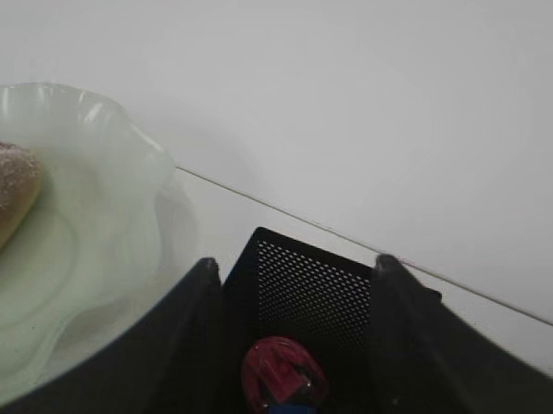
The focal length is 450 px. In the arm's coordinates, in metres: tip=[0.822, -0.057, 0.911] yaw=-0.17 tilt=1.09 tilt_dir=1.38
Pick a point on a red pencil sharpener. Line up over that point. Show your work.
Red pencil sharpener: at (282, 375)
Where the gripper would land: (278, 382)
Offset right in the picture ≈ 0.003 m
Offset up in the picture ≈ 0.002 m
Picture right, in the arm's axes = (cos(yaw), sin(yaw)) = (cos(-0.17), sin(-0.17)) = (0.986, -0.169)
Picture up, in the arm's axes = (-sin(yaw), cos(yaw)) = (0.169, 0.986)
Move = offset right × picture right + offset up × picture up = 0.003 × (0.986, -0.169) + 0.002 × (0.169, 0.986) = (0.003, 0.001) m
Target = tip + move = (0.822, -0.057) + (0.003, 0.001) = (0.825, -0.056) m
Distance to move = √(0.003² + 0.001²) = 0.003 m
Lined up already (within 0.02 m)? 0.003 < 0.02, so yes
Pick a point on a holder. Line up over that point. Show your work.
Holder: at (315, 285)
Where the gripper would land: (278, 382)
Offset right in the picture ≈ 0.013 m
Offset up in the picture ≈ 0.021 m
Picture right, in the arm's axes = (cos(yaw), sin(yaw)) = (cos(-0.17), sin(-0.17)) = (0.986, -0.169)
Picture up, in the arm's axes = (-sin(yaw), cos(yaw)) = (0.169, 0.986)
Move = offset right × picture right + offset up × picture up = 0.013 × (0.986, -0.169) + 0.021 × (0.169, 0.986) = (0.016, 0.019) m
Target = tip + move = (0.822, -0.057) + (0.016, 0.019) = (0.838, -0.038) m
Distance to move = √(0.016² + 0.019²) = 0.025 m
Lined up already (within 0.02 m)? 0.025 ≥ 0.02, so no
